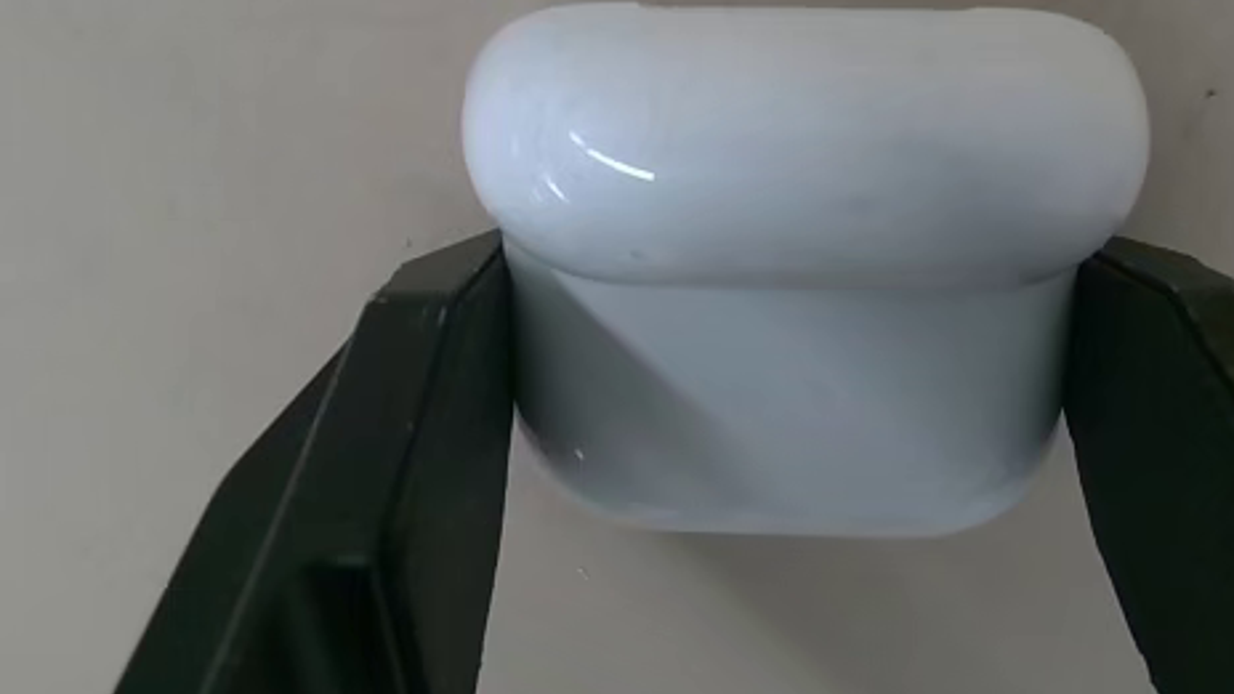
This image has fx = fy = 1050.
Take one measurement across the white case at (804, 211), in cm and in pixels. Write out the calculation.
Physical size ≈ 4.5 cm
Opposite edges: (800, 532), (807, 9)
Apparent size = √((807 - 800)² + (532 - 9)²) = 523 px
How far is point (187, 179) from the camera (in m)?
0.108
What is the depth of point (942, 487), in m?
0.089
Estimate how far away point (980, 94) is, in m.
0.075
